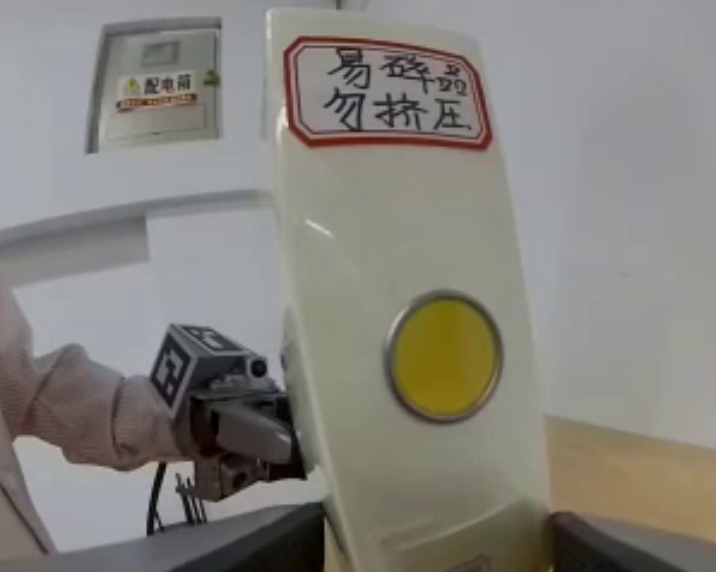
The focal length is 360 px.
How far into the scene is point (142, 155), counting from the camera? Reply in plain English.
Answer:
44.3 inches.
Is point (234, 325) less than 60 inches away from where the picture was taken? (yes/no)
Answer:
yes
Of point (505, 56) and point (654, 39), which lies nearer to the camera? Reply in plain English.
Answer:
It looks like point (654, 39) is nearer.
